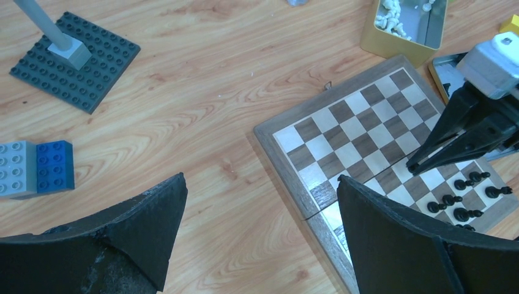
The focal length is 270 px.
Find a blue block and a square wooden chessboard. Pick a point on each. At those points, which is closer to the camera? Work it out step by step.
Blue block: at (54, 155), depth ≈ 33.2 cm
Square wooden chessboard: at (352, 134), depth ≈ 38.4 cm
Compare the depths: 33.2 < 38.4
Closer: blue block
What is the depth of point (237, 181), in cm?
37.1
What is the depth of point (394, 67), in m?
0.427
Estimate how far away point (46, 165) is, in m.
0.330
